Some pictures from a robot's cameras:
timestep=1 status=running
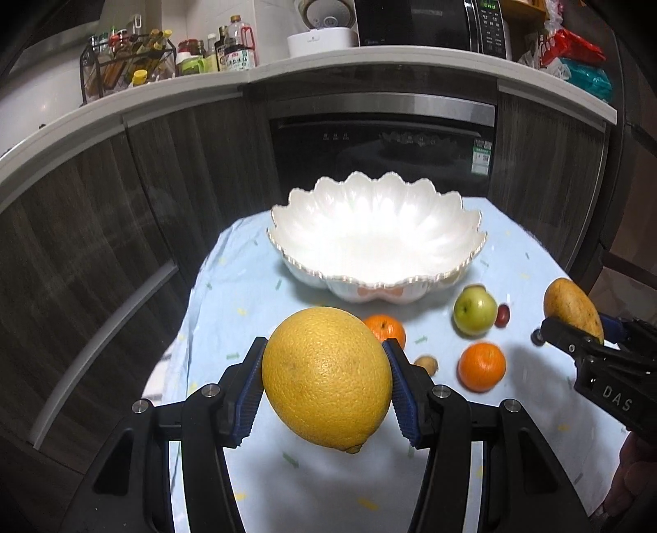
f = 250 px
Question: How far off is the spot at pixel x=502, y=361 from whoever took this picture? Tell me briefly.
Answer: Somewhere near 17.0 centimetres.

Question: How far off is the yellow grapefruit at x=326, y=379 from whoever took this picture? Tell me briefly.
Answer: Maybe 7.7 centimetres.

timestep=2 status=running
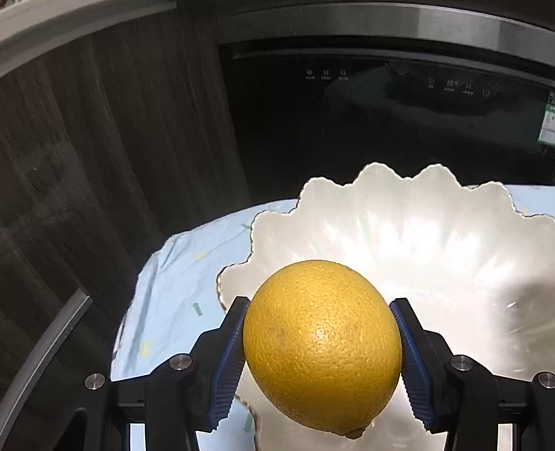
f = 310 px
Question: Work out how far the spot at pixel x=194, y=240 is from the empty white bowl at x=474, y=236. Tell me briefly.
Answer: Just about 29.4 centimetres.

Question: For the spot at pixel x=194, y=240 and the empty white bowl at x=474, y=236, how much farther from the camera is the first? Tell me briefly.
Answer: Roughly 9.5 centimetres.

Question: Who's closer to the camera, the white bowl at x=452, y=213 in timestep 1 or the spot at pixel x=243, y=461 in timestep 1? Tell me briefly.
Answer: It's the spot at pixel x=243, y=461 in timestep 1.

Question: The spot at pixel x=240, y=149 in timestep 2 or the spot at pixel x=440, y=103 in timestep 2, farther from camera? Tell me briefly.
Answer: the spot at pixel x=240, y=149 in timestep 2

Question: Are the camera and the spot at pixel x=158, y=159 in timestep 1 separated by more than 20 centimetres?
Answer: yes

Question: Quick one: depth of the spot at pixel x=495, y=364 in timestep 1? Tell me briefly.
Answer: 16.9 centimetres or so.

